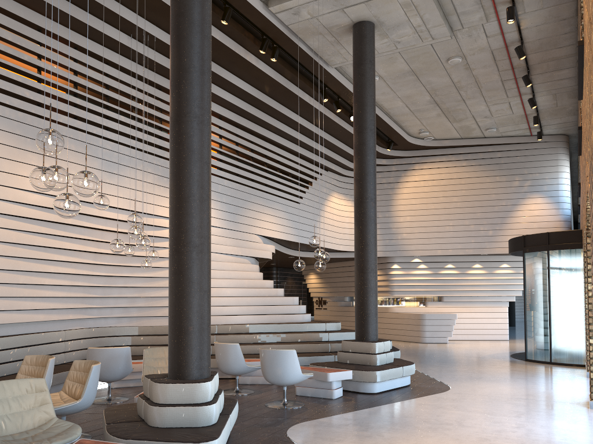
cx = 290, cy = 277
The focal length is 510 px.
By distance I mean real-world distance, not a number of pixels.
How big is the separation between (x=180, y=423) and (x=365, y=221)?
5.12 metres

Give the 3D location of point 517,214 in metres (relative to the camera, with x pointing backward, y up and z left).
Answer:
(-15.07, 1.86, -6.70)

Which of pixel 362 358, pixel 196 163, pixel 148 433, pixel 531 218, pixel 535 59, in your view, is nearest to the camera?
pixel 148 433

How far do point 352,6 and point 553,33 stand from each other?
388cm

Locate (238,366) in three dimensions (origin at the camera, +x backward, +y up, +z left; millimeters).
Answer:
(-7419, -1297, 760)

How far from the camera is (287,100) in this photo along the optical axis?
37.0ft

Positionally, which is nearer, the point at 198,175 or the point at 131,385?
the point at 198,175

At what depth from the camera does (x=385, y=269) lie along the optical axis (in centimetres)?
1662

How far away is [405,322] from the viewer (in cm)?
1629

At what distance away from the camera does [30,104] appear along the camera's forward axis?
6.96 m

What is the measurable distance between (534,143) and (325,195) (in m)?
6.33

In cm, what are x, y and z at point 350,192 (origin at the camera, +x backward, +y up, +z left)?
(-1620, 268, -189)

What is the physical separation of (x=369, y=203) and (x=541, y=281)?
4.95 metres

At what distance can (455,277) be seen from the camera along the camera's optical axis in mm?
16341

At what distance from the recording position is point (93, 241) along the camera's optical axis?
8.16 meters

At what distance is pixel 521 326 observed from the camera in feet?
80.4

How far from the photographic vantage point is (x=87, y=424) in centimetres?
578

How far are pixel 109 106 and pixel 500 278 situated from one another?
12805mm

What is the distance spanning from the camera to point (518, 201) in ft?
49.5

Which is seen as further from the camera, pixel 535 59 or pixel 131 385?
pixel 535 59

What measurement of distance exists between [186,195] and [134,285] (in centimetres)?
509

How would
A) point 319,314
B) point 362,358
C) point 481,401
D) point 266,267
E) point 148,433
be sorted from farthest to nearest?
1. point 266,267
2. point 319,314
3. point 362,358
4. point 481,401
5. point 148,433

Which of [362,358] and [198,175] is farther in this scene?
[362,358]
